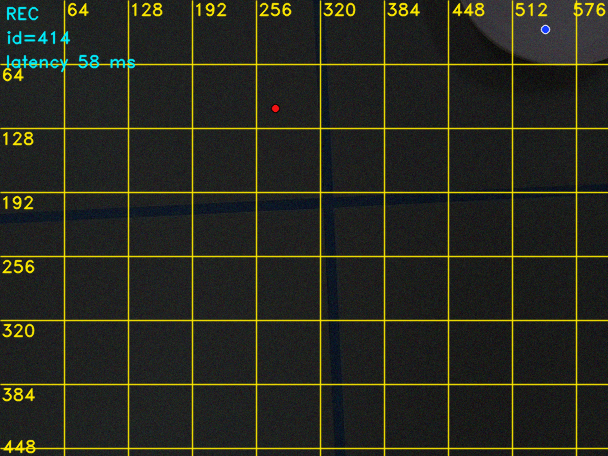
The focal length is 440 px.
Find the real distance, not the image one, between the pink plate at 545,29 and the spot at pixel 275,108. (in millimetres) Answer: 264
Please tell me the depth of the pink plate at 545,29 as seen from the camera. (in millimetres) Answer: 411
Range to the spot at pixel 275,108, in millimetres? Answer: 425
